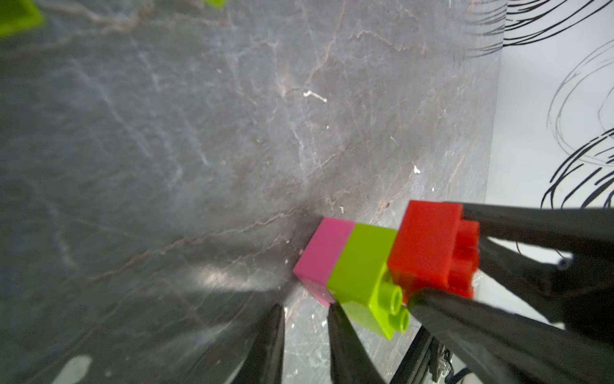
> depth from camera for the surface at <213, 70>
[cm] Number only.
7
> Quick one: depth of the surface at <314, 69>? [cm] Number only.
10
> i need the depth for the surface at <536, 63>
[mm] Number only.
421
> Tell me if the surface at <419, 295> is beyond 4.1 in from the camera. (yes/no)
No.
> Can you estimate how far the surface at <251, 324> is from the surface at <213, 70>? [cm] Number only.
9
